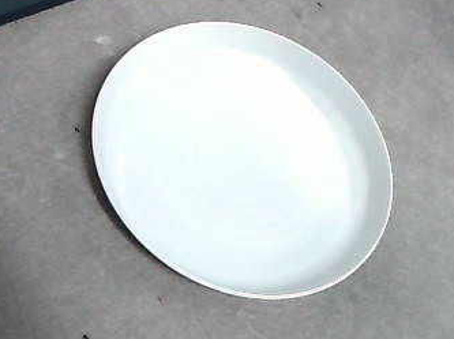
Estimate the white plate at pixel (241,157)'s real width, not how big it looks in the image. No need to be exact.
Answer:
19 centimetres
